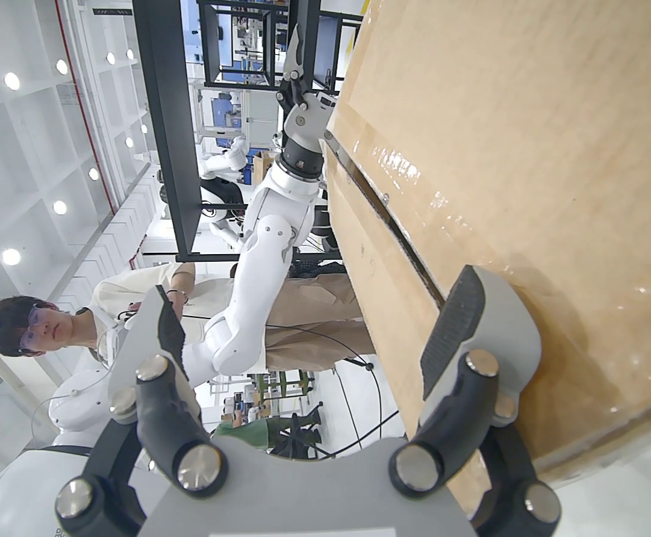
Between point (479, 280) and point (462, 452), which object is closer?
point (462, 452)

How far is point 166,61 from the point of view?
2.037 ft

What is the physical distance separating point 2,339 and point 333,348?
94.5cm

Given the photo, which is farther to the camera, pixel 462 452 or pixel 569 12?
pixel 569 12

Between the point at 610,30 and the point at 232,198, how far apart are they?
5.439 feet

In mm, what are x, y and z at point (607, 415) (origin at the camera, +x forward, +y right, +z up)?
(73, 74, -39)

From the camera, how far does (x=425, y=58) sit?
147 millimetres

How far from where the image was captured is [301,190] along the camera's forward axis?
40.2 centimetres

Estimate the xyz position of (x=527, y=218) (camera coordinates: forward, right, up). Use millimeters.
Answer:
(92, 65, 15)

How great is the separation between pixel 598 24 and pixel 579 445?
0.400 ft

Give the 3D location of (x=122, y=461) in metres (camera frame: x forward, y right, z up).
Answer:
(0.071, -0.051, -0.049)

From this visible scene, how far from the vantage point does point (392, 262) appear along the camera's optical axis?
18.3cm

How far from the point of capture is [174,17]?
0.660m

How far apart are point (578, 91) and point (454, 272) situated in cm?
7.4

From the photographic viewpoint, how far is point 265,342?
0.875 metres

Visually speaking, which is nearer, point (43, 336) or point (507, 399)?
point (507, 399)

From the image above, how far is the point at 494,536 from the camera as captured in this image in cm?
5.9

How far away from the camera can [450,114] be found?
12.8cm

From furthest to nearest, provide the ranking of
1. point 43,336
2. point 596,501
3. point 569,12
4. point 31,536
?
1. point 43,336
2. point 31,536
3. point 596,501
4. point 569,12

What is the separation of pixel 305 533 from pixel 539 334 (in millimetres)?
81

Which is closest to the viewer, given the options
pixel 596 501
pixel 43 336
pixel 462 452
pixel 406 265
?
pixel 462 452

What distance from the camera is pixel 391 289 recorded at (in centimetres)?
19.1

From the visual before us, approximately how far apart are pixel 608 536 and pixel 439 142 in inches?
13.05
